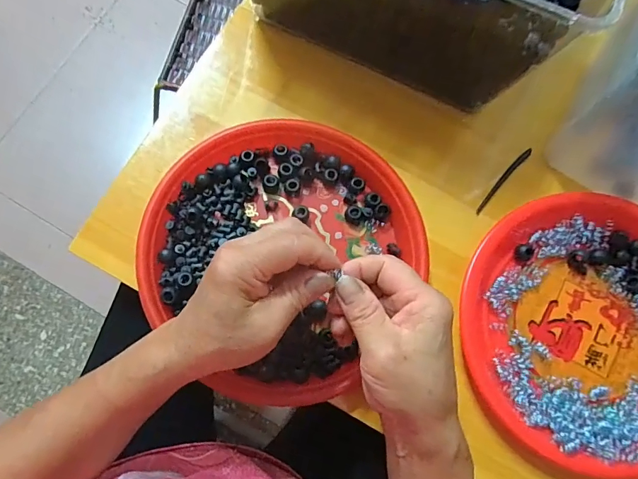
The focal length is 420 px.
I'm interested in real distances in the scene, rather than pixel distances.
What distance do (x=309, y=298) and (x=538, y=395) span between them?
0.234 metres

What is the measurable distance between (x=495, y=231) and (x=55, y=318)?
828mm

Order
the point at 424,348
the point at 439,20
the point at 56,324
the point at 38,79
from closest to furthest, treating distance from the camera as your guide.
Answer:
the point at 424,348, the point at 439,20, the point at 56,324, the point at 38,79

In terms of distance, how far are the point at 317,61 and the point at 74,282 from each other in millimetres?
692

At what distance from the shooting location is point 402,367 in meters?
0.235

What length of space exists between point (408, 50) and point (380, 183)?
0.125 metres

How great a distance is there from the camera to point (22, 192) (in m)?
0.929

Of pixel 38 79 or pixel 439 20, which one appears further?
pixel 38 79

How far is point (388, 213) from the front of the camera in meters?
0.388

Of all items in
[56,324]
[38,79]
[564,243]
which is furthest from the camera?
[38,79]

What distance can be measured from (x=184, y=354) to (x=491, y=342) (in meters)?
0.264

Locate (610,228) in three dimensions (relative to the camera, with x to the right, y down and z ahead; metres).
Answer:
(0.258, -0.007, 0.405)

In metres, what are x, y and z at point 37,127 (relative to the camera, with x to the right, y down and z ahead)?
(-0.652, -0.257, 0.935)

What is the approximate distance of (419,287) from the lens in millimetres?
259

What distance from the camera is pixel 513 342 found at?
376 mm

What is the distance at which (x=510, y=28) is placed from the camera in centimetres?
32.9

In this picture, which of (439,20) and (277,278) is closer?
(277,278)

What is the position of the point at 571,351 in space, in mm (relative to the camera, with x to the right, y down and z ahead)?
(217, 100, 383)

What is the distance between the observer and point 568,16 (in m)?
0.293

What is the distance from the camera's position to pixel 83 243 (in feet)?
1.159

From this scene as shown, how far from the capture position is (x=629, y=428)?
0.359 metres

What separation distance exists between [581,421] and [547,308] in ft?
0.309

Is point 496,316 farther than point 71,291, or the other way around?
point 71,291
